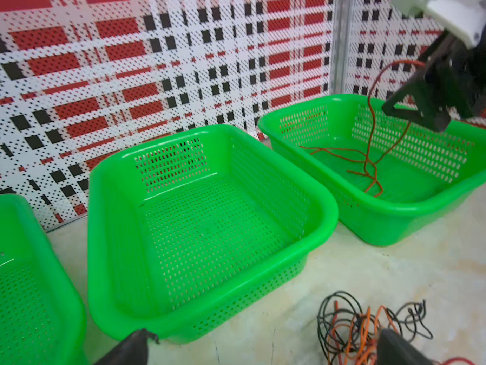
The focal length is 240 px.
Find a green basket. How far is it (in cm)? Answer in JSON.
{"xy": [209, 218], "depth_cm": 41.8}
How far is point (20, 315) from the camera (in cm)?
31.0
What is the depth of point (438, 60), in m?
0.230
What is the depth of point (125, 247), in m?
0.314
